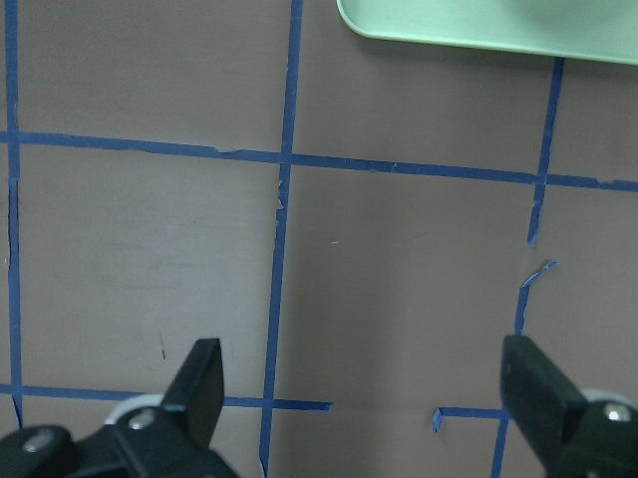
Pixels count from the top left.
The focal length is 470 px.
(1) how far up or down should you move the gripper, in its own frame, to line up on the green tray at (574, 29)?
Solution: The up/down offset of the green tray at (574, 29) from the tool axis, in the gripper's own frame, is 16.8 centimeters up.
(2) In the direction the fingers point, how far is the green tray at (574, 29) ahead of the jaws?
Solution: Moving straight along its axis, the tool tip reaches the level of the green tray at (574, 29) after 30.1 centimeters.
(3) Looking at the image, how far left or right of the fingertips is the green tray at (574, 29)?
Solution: To be in line with the green tray at (574, 29), the fingertips should slide 20.3 centimeters to the right.
